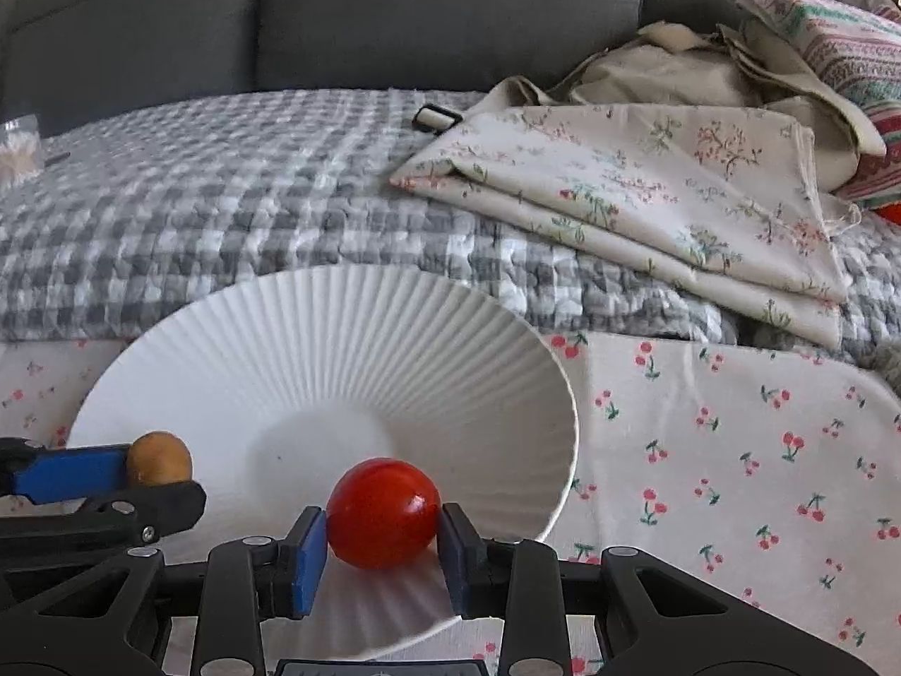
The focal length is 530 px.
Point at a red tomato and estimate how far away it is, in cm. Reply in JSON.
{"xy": [383, 506], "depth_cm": 13.5}
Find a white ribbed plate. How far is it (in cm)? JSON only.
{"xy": [285, 378], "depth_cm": 26.4}
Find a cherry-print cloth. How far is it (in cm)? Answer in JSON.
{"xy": [784, 477], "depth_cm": 19.3}
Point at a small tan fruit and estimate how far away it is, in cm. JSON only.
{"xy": [160, 458], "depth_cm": 18.0}
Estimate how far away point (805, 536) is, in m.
0.17
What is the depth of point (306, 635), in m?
0.15
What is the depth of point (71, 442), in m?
0.20
